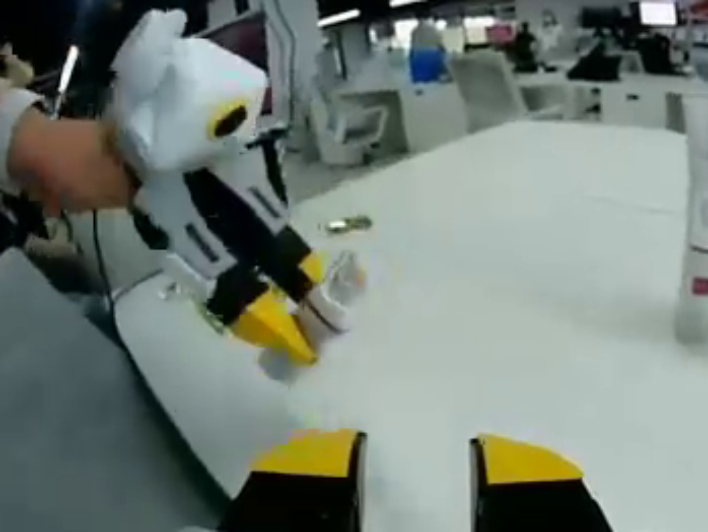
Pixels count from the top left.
distance from camera to the surface at 134,102 - 17 centimetres
closer to camera (the surface at 544,157 vs the surface at 554,84) - the surface at 544,157
foreground pick, the surface at 124,193 vs the surface at 465,88 - the surface at 124,193
